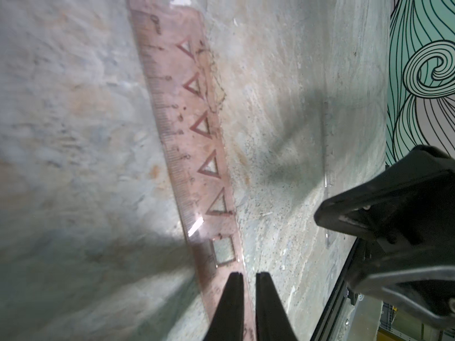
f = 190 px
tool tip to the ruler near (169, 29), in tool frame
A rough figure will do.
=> left by 33 mm; up by 102 mm; forward by 31 mm
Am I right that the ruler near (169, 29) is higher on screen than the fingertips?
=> yes
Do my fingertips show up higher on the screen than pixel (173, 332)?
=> yes
